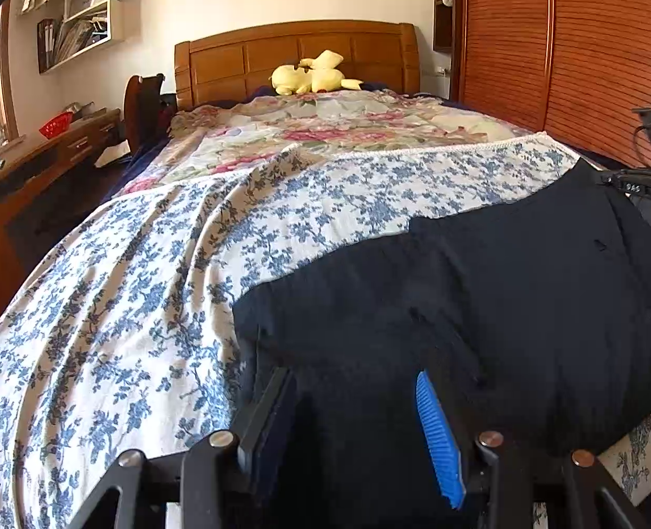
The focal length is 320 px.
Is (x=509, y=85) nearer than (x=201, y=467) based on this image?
No

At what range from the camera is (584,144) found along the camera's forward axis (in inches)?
31.11

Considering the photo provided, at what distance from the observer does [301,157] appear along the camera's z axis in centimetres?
71.6

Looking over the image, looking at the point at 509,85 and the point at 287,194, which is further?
the point at 509,85

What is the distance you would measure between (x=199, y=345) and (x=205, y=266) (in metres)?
0.14

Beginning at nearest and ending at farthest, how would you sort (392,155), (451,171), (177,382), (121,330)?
(177,382)
(121,330)
(451,171)
(392,155)

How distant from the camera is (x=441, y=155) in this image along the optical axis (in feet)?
2.41

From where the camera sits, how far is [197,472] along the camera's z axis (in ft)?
0.19

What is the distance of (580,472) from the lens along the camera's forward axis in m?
0.05

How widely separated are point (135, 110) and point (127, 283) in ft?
3.23

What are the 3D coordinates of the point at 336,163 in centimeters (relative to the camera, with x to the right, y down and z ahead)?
(2.3, -23.3, 71.7)

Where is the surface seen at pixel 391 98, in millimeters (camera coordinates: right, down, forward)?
(318, -875, 1492)

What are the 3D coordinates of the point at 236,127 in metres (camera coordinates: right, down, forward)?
(-0.376, -0.567, 1.214)

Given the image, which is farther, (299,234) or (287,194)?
(287,194)

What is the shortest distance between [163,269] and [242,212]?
0.18 m

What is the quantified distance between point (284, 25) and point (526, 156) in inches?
62.43

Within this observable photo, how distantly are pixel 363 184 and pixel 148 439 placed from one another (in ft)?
1.78

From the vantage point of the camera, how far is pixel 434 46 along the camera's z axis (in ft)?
5.65

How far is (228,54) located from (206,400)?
1.91 m

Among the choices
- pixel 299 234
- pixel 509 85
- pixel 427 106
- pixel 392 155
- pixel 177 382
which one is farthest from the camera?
pixel 427 106

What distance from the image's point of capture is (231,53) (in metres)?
1.52

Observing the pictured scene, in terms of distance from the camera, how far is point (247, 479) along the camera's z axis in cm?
6.3

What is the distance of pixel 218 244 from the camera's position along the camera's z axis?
46.0 centimetres
